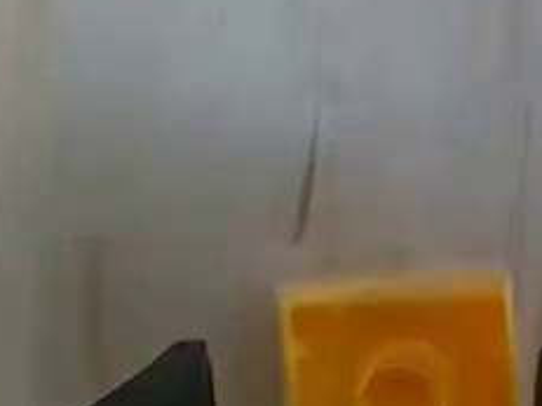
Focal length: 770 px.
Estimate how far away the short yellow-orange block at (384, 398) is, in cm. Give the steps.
Real span ~ 3.2 cm
Opposite edges: (288, 405), (515, 389)
Apparent span = sqrt((515 - 288)**2 + (405 - 389)**2) = 228 px
Distance = focal length * real span / apparent span = 770 * 3.2 / 228 = 10.8 cm
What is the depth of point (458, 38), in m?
0.127
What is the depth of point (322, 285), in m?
0.126
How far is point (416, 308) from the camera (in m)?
0.104
